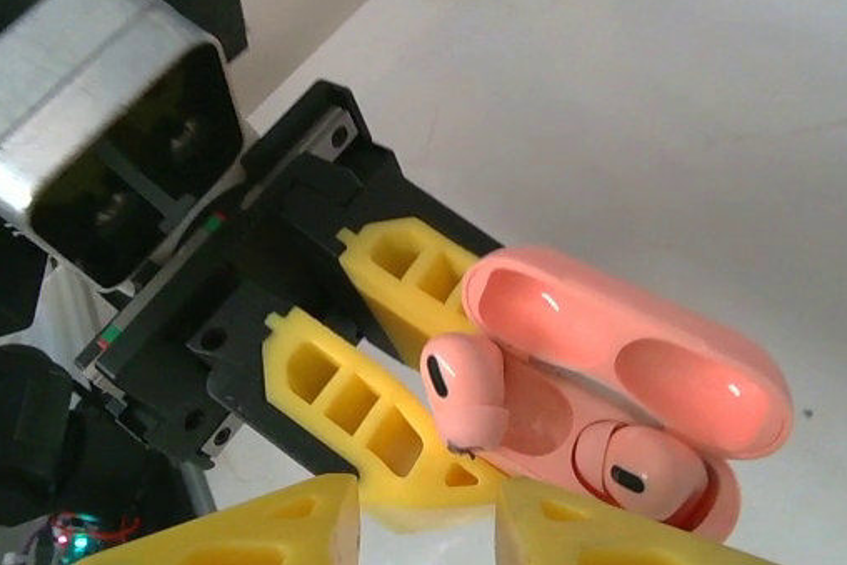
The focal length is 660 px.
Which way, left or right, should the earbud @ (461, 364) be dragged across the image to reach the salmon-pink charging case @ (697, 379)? right
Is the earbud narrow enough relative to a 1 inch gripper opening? Yes.
